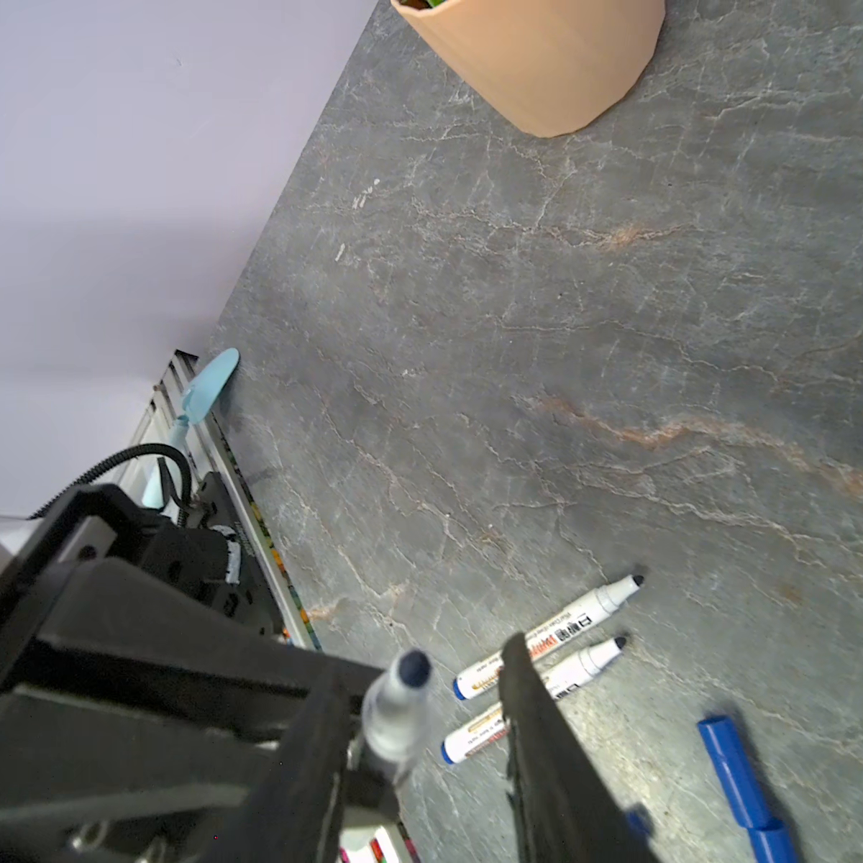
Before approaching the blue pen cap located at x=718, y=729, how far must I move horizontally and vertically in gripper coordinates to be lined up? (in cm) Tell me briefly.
Move 12.2 cm right and 11.1 cm down.
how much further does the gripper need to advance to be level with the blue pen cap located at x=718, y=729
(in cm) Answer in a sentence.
Along the gripper's pointing direction, the blue pen cap located at x=718, y=729 lies ahead of the fingertips by 6.1 cm.
